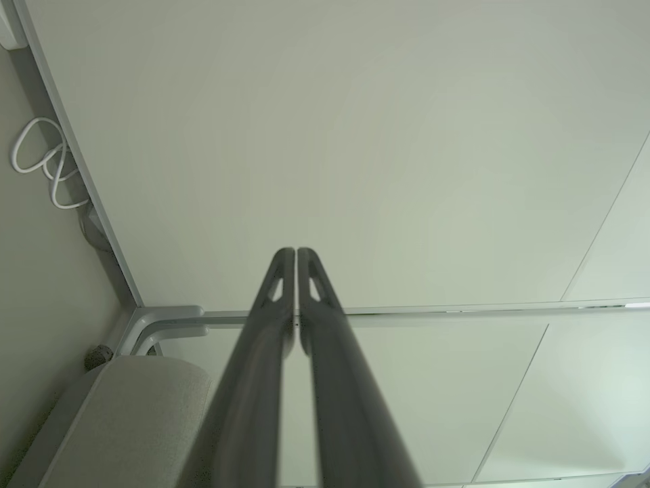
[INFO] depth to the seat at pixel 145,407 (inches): 22.6
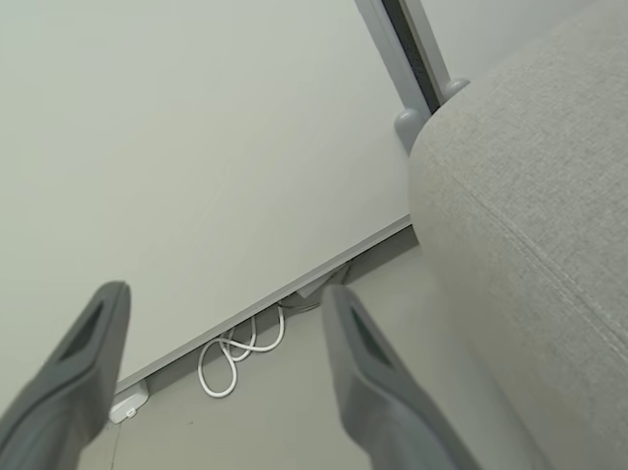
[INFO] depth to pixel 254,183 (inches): 29.1
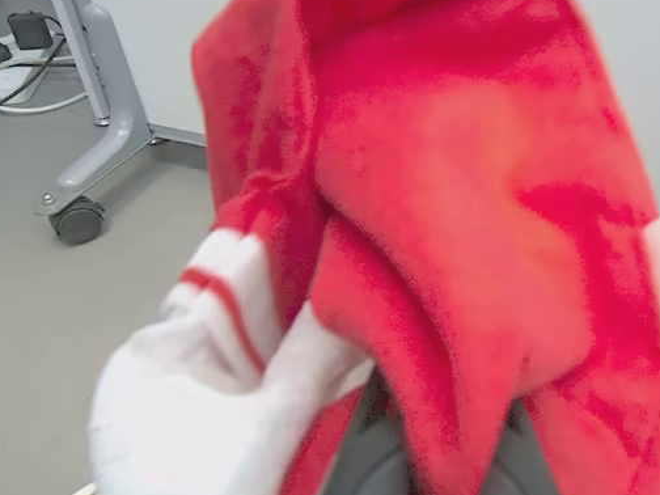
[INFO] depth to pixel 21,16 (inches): 51.5
